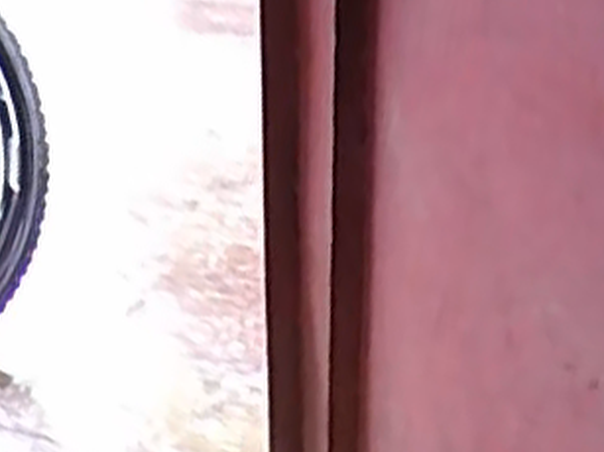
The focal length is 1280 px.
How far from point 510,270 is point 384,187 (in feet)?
0.649

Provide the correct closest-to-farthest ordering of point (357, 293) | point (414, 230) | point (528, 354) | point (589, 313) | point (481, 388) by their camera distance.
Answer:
point (589, 313) < point (528, 354) < point (481, 388) < point (414, 230) < point (357, 293)

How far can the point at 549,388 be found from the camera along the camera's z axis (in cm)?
63.7

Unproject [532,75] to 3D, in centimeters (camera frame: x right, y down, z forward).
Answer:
(11.1, -7.3, 63.8)

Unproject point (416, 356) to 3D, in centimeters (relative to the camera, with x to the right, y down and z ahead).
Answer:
(7.4, 8.5, 84.2)

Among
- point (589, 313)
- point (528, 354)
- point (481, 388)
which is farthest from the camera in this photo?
point (481, 388)

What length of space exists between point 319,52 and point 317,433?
1.063 feet

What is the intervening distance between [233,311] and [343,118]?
44.89 inches

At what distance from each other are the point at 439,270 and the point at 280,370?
432mm

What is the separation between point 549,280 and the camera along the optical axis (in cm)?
62.3

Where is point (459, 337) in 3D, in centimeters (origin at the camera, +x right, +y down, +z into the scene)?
(9.2, 6.5, 76.2)

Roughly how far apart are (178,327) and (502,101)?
1340 millimetres

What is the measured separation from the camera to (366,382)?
0.945 metres

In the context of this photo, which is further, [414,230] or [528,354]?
[414,230]

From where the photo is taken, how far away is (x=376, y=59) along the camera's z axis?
84.1 cm

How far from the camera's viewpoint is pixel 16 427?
166.0cm

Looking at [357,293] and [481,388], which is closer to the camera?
[481,388]

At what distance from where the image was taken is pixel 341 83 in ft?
2.976

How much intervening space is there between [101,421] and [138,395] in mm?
75

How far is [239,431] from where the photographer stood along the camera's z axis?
162.4cm

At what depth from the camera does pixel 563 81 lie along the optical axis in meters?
0.619

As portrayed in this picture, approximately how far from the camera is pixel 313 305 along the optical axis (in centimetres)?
104.9

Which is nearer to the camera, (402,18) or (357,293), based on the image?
(402,18)
